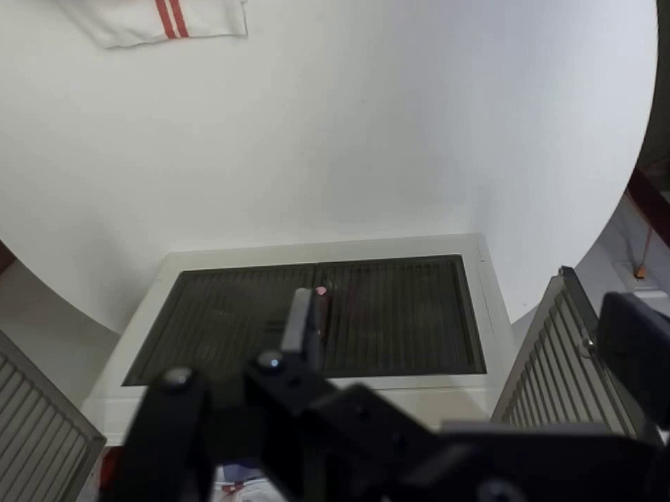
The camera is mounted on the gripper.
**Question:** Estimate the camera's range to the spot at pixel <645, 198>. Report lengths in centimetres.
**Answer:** Around 116.9 cm

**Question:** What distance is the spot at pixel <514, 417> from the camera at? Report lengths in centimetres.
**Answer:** Around 41.6 cm

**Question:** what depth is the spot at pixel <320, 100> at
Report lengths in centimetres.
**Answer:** Around 63.3 cm

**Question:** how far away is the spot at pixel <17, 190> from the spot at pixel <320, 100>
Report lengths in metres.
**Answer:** Around 0.472 m

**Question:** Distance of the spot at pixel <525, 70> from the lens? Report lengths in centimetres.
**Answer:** Around 58.4 cm

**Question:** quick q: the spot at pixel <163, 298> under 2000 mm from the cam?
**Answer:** Yes

